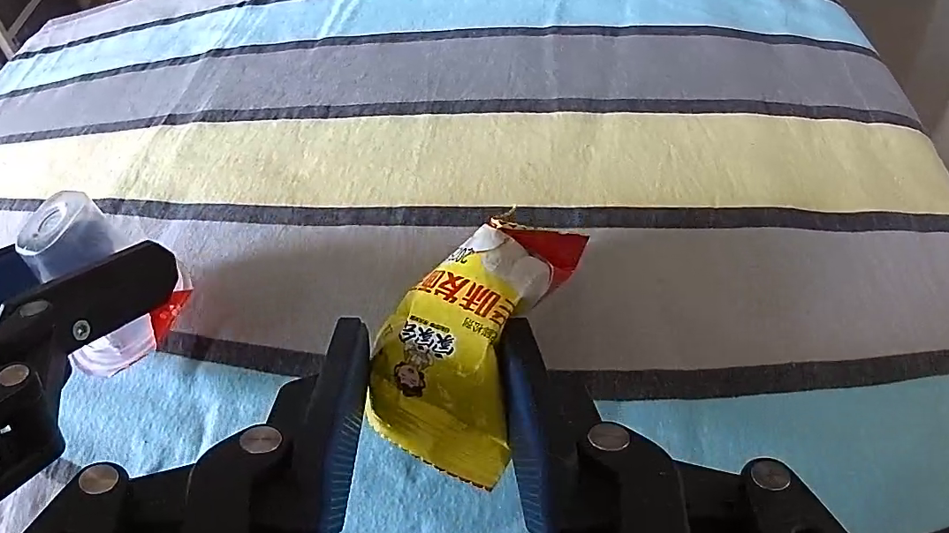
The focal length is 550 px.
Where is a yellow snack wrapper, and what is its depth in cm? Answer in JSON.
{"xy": [433, 390], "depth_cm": 10.4}
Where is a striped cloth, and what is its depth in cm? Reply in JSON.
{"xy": [782, 287], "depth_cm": 12.8}
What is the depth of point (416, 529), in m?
0.108
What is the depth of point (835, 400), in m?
0.103
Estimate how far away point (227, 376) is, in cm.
14.1
